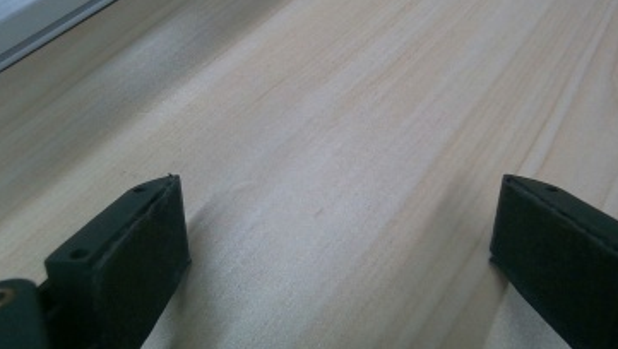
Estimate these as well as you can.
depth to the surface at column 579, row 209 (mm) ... 68
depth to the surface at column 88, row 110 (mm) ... 122
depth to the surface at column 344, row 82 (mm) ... 130
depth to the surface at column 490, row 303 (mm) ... 98
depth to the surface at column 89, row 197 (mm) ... 109
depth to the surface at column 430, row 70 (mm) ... 133
